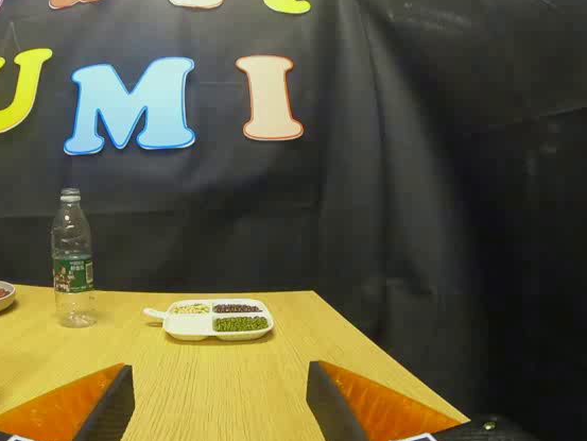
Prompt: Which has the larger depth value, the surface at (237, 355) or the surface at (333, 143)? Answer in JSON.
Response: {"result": "surface at (333, 143)"}

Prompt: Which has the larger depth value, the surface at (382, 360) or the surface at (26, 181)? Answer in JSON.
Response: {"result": "surface at (26, 181)"}

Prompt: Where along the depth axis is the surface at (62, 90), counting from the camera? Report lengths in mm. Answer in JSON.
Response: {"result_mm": 719}

